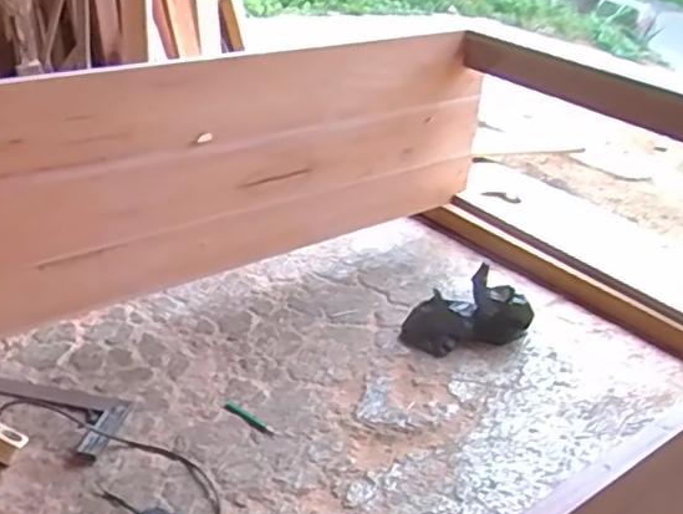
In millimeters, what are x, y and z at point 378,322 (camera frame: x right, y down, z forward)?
(89, 157, 1756)

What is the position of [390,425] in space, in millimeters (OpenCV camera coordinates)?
(96, 332, 1455)

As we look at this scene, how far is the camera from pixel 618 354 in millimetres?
1712

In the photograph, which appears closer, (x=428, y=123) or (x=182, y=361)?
(x=182, y=361)

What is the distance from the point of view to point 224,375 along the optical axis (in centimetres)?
156.6

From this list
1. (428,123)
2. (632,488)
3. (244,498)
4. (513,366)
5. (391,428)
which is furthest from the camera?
(428,123)

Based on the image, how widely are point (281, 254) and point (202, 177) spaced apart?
0.363 m

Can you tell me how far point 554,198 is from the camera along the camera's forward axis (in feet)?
8.511

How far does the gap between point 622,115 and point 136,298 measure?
120.9 cm

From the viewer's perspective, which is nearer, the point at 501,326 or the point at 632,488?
the point at 632,488

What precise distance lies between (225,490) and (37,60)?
162.1 centimetres

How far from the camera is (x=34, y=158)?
4.476ft

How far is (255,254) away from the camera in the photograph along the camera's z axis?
5.983ft

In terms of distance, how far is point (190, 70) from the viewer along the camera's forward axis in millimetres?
1441

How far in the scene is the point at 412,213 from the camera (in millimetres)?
2170

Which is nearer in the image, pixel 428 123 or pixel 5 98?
pixel 5 98

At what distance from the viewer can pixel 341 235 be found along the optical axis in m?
2.047

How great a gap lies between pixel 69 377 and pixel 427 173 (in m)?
1.115

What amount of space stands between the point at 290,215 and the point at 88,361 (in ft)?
1.970

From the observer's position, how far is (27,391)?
147.4 cm

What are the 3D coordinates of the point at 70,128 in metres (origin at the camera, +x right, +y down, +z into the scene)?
(-0.503, -0.238, 1.365)

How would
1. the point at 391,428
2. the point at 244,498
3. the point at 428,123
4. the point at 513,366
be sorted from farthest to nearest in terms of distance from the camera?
1. the point at 428,123
2. the point at 513,366
3. the point at 391,428
4. the point at 244,498

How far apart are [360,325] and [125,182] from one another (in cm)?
62.7
